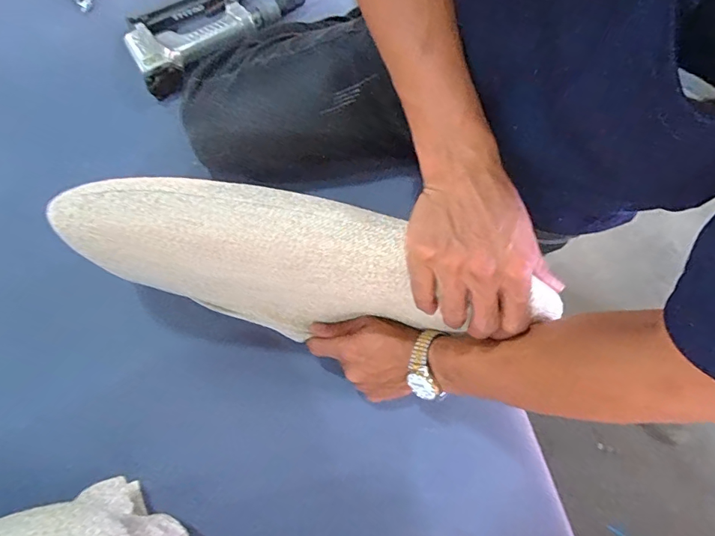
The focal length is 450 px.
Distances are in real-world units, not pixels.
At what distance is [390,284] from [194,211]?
0.16m

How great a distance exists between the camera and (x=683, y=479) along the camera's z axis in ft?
3.77

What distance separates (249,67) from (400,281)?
0.29 meters

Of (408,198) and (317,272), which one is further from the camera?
(408,198)

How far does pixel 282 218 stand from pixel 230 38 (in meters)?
0.41

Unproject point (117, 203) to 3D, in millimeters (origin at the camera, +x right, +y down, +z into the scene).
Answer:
(-188, -50, 348)

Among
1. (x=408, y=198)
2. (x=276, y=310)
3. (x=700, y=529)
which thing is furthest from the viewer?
(x=700, y=529)

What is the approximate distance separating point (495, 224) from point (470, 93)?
0.10 metres

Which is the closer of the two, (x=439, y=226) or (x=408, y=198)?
(x=439, y=226)

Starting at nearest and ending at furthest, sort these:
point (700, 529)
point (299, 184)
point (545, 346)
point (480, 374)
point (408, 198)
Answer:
point (545, 346) < point (480, 374) < point (299, 184) < point (408, 198) < point (700, 529)

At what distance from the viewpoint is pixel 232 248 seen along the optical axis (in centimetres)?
35.7

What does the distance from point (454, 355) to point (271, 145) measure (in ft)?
0.97

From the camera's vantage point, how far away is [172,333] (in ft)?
1.71

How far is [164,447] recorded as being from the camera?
0.48 meters

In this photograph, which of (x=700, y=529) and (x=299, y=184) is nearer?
(x=299, y=184)

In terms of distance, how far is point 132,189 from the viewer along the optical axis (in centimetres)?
34.7

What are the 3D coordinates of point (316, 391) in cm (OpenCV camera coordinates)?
(-4.6, 13.9, 50.1)

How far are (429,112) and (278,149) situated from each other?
22.2 cm

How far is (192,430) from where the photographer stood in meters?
0.49

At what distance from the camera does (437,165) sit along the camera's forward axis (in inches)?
12.75

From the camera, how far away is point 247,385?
0.51 meters

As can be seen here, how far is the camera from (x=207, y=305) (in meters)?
0.50

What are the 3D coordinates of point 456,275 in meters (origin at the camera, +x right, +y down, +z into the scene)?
(0.069, 0.005, 0.313)
